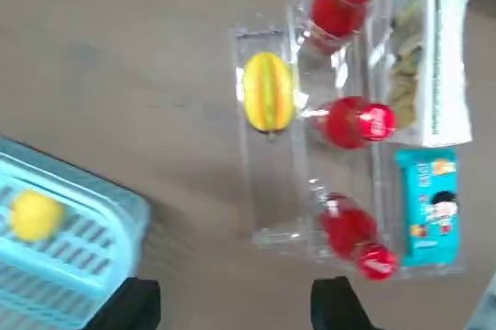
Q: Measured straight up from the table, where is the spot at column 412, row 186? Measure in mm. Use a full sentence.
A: Relative to the table, the height of the spot at column 412, row 186 is 187 millimeters.
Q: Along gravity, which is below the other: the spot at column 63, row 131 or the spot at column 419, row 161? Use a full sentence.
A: Of the spot at column 63, row 131 and the spot at column 419, row 161, the spot at column 63, row 131 is lower.
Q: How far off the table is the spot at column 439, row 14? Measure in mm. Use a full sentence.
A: The spot at column 439, row 14 is 249 millimeters above the table.
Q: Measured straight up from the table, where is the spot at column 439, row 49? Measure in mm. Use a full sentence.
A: The spot at column 439, row 49 is 251 millimeters above the table.
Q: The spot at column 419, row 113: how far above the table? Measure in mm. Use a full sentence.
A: Relative to the table, the height of the spot at column 419, row 113 is 239 millimeters.
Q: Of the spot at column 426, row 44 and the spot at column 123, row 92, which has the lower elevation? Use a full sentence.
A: The one that's lower is the spot at column 123, row 92.
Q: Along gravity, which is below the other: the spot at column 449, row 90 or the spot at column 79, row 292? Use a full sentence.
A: The one that's lower is the spot at column 79, row 292.
